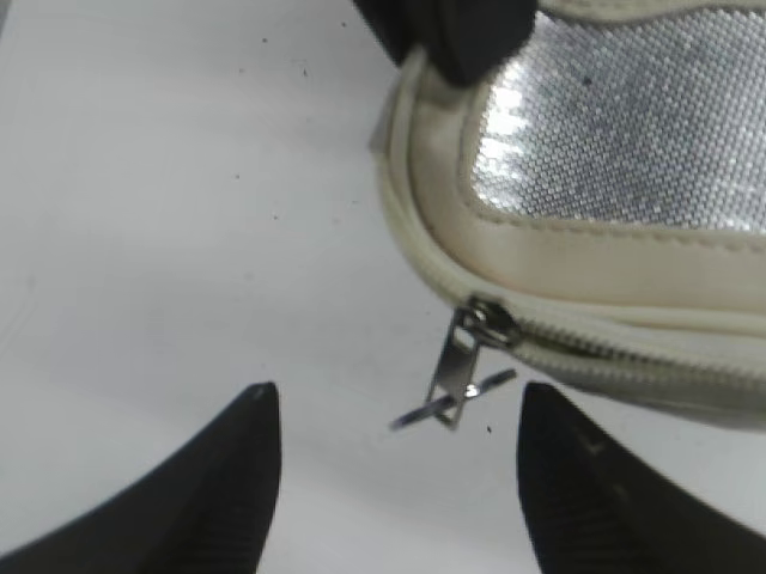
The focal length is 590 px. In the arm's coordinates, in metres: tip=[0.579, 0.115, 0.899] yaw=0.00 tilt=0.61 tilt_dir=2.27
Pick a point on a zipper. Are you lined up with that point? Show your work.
Zipper: pixel (599, 342)
Spot straight below the gripper: (523, 371)
Gap right in the picture ≈ 0.040 m
Gap up in the picture ≈ 0.017 m
Picture right, in the arm's axes = (cos(yaw), sin(yaw)) = (cos(0.00), sin(0.00)) = (1.000, 0.000)
Picture up, in the arm's axes = (-sin(yaw), cos(yaw)) = (0.000, 1.000)
Move = gap right × picture right + gap up × picture up = 0.040 × (1.000, 0.000) + 0.017 × (0.000, 1.000) = (0.040, 0.017) m
Goal = tip + move = (0.579, 0.115) + (0.040, 0.017) = (0.619, 0.132) m
Length of the move = √(0.040² + 0.017²) = 0.043 m
Lined up (within 0.02 m)? 0.043 ≥ 0.02, so no
